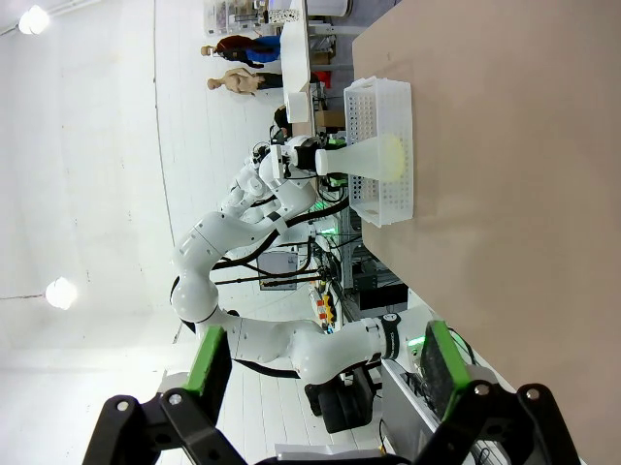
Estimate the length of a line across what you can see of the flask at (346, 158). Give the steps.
Physical span ≈ 18.3 cm
Endpoints: (315, 158), (406, 158)
Apparent span = 406 - 315 = 91 px
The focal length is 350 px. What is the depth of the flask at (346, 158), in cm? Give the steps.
Depth = focal length × physical span / apparent span = 350 × 18.3 / 91 = 70.4 cm
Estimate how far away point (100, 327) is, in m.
4.060
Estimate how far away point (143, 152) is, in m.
3.850
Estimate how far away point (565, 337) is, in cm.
30.5
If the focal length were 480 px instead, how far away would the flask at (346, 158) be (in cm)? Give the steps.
Depth = focal length × physical span / apparent span = 480 × 18.3 / 91 = 96.5 cm
